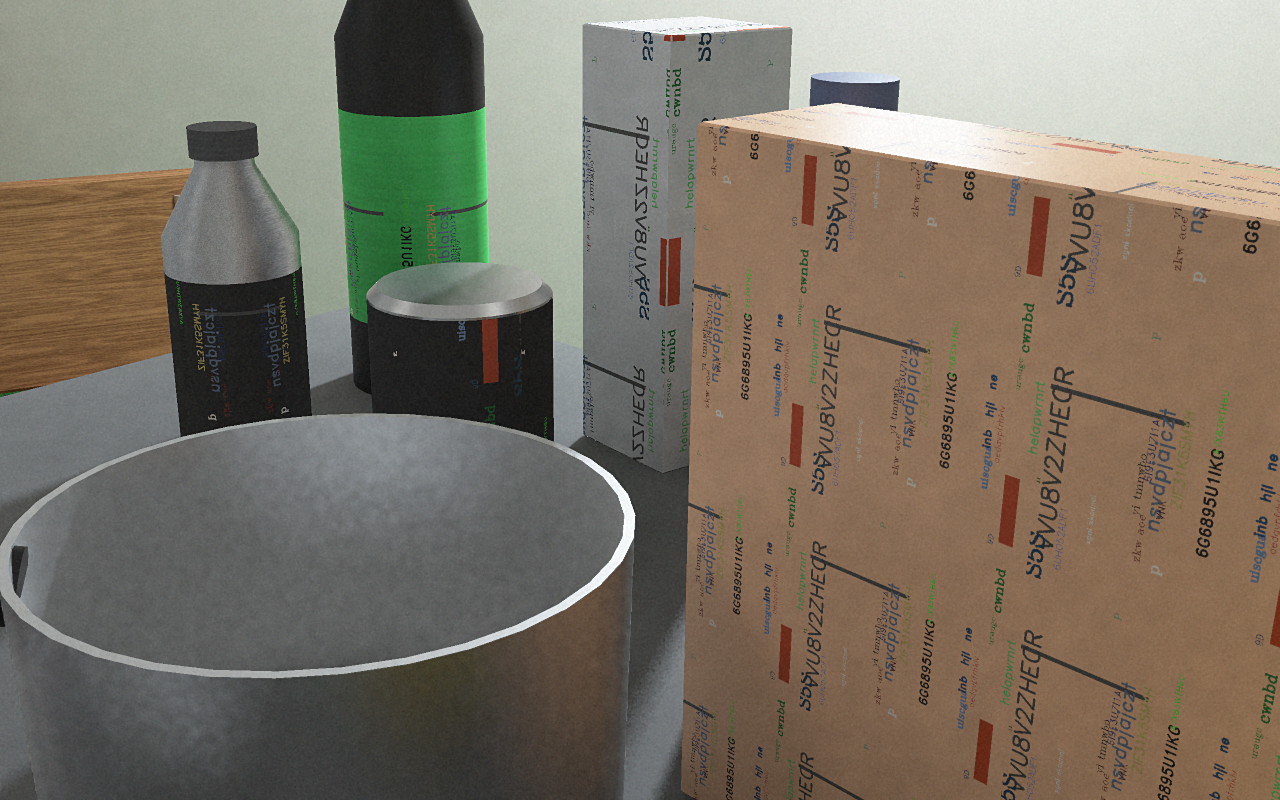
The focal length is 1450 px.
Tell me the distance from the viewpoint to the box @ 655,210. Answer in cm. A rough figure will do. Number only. 65
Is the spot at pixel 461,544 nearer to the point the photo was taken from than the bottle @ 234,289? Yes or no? Yes
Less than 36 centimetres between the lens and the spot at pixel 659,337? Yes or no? No
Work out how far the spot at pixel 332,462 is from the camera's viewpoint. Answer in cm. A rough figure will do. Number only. 48
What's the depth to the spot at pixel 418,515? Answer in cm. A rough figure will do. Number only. 49
